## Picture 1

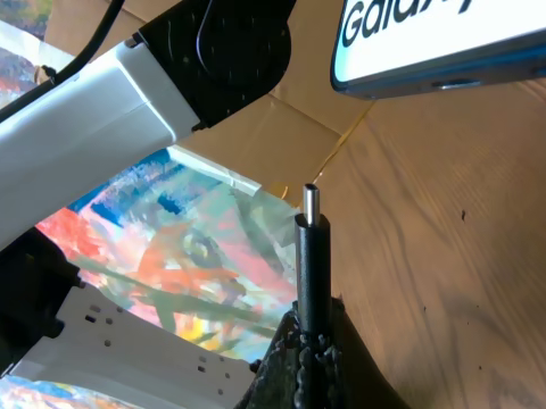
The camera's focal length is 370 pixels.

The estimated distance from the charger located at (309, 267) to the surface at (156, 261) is 41.2 in.
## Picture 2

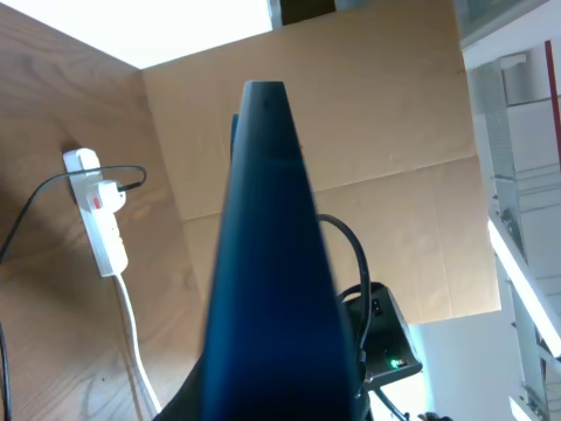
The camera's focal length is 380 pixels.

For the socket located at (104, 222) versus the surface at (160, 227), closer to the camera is the socket located at (104, 222).
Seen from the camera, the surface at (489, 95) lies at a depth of 120.1 in.
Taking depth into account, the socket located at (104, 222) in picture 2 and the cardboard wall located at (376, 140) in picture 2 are 25.7 in apart.
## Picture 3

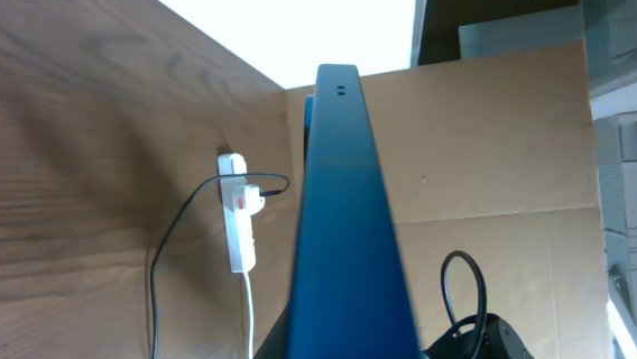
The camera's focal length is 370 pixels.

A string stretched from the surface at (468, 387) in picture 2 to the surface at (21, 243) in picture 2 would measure 164.2 in.
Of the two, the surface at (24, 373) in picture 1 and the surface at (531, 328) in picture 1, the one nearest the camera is the surface at (24, 373) in picture 1.
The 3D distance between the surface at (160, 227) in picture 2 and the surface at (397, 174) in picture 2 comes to 23.3 in.
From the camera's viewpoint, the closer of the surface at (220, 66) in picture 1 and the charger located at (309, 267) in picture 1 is the charger located at (309, 267) in picture 1.
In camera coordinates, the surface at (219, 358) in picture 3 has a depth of 22.2 in.
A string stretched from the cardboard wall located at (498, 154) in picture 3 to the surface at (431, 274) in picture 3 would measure 14.1 in.
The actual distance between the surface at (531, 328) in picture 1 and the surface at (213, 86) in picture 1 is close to 12.9 in.
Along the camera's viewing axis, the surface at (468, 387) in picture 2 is 144.1 in out.
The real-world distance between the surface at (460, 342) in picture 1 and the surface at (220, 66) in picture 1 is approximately 13.9 in.
